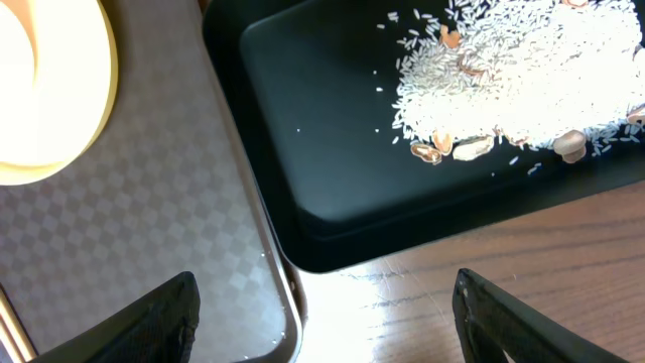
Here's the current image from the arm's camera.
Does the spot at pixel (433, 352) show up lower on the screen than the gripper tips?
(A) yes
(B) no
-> A
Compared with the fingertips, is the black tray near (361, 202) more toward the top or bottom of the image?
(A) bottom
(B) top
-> B
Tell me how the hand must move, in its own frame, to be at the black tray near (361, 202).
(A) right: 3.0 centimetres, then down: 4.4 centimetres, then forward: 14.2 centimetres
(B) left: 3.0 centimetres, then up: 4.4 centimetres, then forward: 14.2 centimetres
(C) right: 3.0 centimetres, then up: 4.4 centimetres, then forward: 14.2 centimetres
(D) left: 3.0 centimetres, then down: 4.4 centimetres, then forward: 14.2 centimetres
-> A
